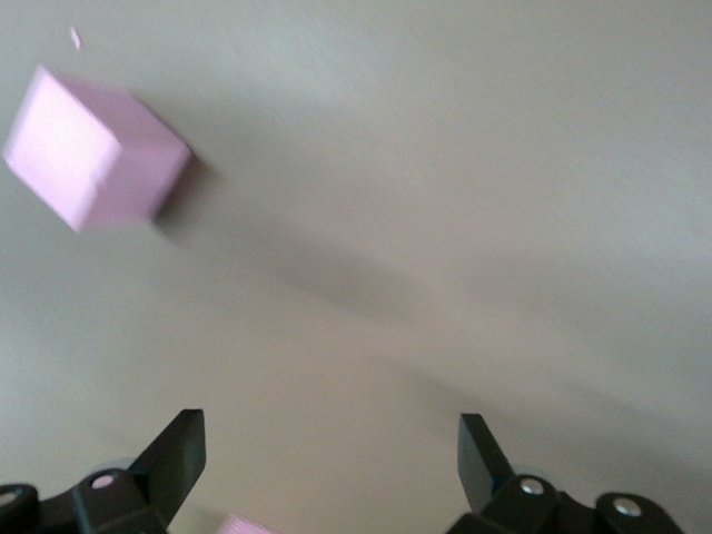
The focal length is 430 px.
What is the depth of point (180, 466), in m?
0.13
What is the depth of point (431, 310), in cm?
26.5
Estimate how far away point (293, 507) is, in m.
0.33
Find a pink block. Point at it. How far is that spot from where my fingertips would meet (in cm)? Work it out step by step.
Where the fingertips would meet: pixel (332, 434), depth ≈ 16.4 cm
Pink block: pixel (87, 147), depth ≈ 23.3 cm
Forward = object depth − fingertip depth = 23.3 − 16.4 = 6.9 cm
Right of the fingertips ≈ -13.8 cm
Down from the fingertips ≈ -13.0 cm
Distance = √(forward² + right² + down²) = √(6.9² + (-13.8)² + (-13.0)²) = 20.2 cm
